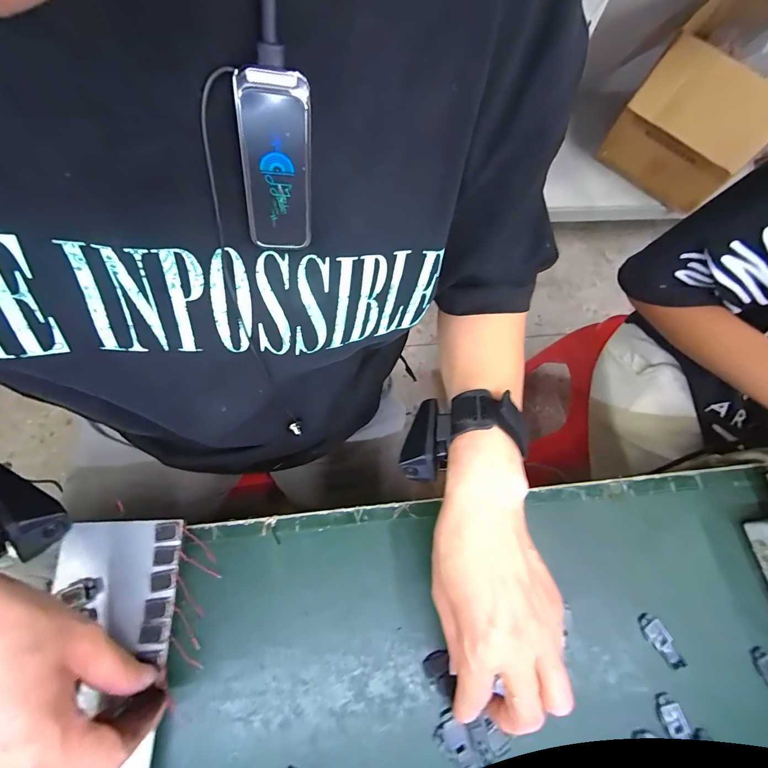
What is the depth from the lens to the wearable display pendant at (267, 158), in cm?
15.4
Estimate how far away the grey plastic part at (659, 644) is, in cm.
28.5
